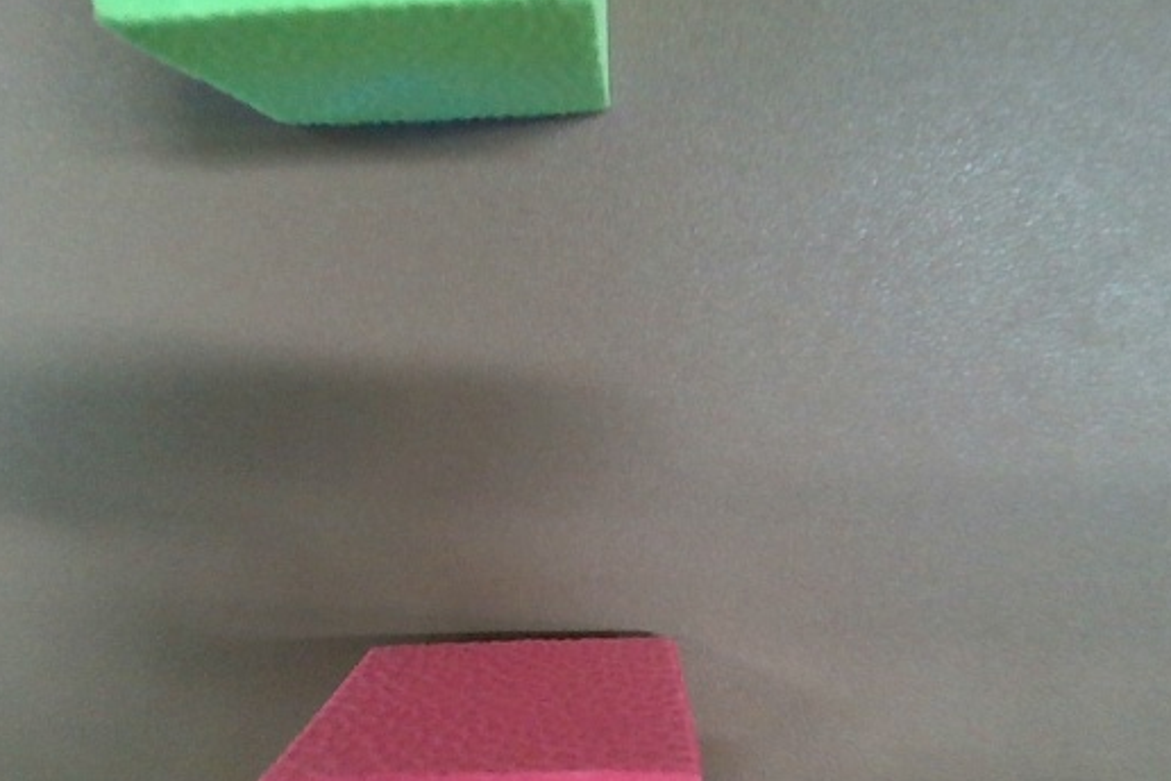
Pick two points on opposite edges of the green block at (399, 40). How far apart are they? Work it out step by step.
Real size ≈ 5.9 cm
Opposite edges: (130, 40), (607, 40)
Size in pixels = 607 − 130 = 477 px
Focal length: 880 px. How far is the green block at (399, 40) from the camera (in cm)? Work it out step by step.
Distance from the camera = focal length × real size / size in pixels = 880 × 5.9 / 477 = 10.9 cm
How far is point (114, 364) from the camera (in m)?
0.169
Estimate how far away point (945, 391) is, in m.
0.163
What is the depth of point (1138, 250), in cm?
15.6
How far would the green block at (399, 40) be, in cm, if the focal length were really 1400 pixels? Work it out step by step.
Distance from the camera = focal length × real size / size in pixels = 1400 × 5.9 / 477 = 17.3 cm
